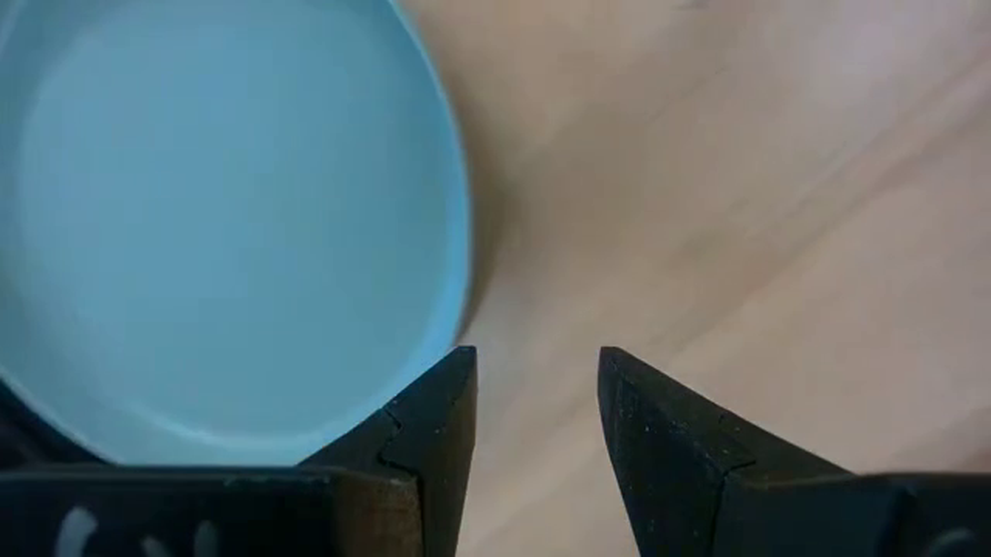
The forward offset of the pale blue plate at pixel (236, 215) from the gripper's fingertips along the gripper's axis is 6.4 centimeters.
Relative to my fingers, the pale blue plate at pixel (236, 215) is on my left.
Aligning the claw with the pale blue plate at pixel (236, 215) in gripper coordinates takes 9.6 centimeters to the left and 2.0 centimeters up.
